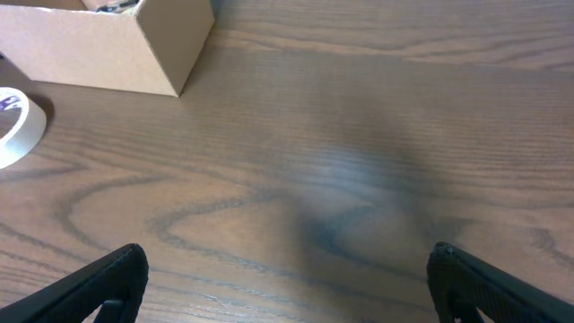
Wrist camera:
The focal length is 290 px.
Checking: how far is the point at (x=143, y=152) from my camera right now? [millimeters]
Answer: Around 288 mm
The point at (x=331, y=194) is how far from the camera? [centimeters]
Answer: Around 25.6 cm
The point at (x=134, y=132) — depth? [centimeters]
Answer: Around 30.0 cm
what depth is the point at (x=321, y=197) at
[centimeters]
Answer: Around 25.5 cm
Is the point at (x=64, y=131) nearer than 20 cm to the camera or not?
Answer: No
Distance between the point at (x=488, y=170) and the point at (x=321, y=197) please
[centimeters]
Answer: Around 15.2 cm
